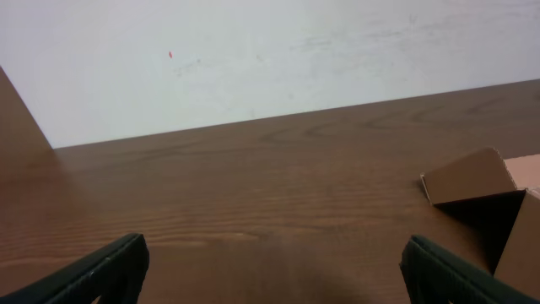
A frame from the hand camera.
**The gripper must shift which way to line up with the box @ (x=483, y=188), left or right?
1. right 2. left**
1

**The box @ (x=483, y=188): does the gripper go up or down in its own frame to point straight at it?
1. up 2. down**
2

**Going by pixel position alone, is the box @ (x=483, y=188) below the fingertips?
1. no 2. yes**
1

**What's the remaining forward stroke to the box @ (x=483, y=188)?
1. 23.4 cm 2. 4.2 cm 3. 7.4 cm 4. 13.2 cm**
4

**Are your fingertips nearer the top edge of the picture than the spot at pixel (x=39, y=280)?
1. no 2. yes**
2

